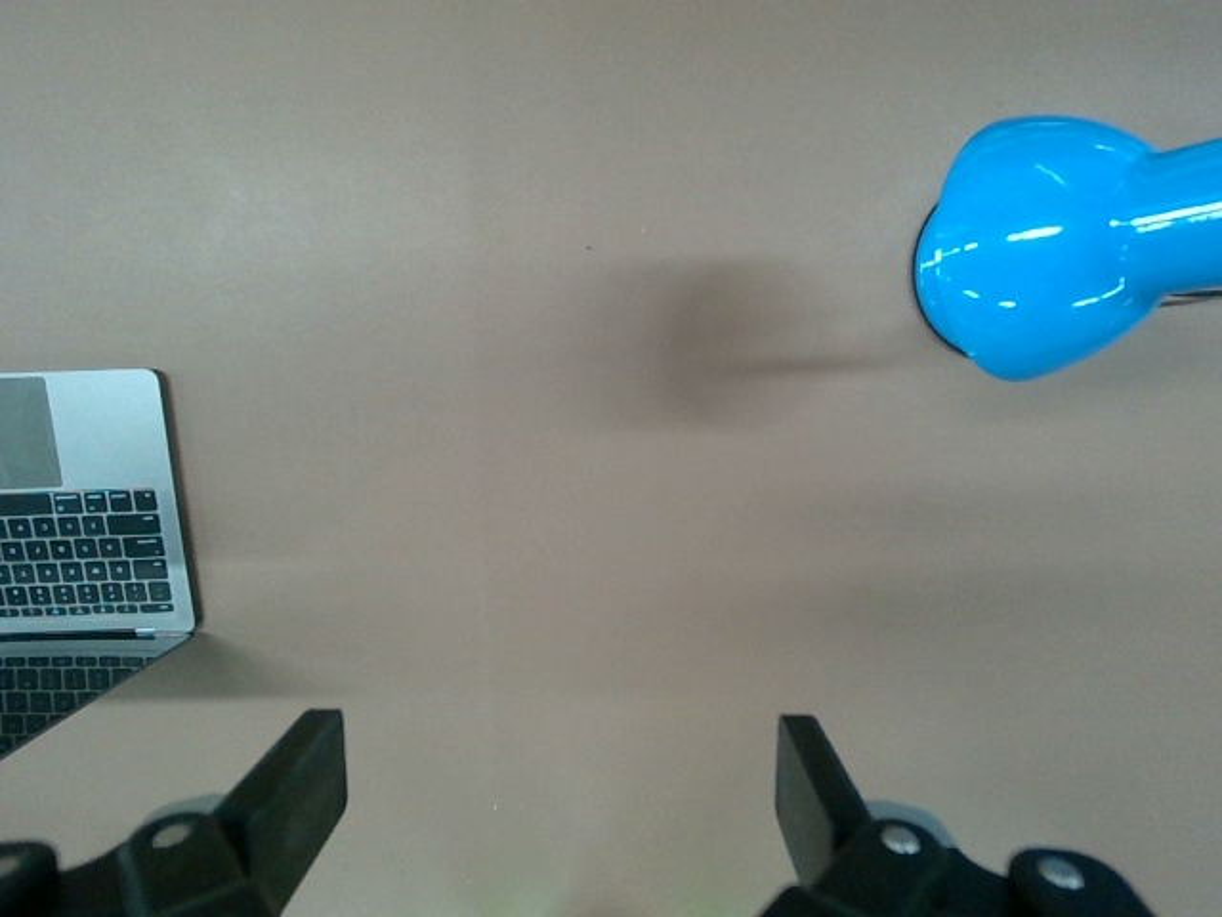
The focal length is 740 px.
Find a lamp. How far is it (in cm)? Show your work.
Location: (1041, 249)
Edges: (1067, 117), (1067, 365)
Size in pixels = 365 - 117 = 248 px
True size ≈ 10.8 cm
Distance from the camera = focal length * true size / size in pixels = 740 * 10.8 / 248 = 32.2 cm
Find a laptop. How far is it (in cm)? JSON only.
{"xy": [86, 545], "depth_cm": 57.4}
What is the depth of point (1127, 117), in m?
0.529
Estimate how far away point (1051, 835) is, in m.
0.636
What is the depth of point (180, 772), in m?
0.619
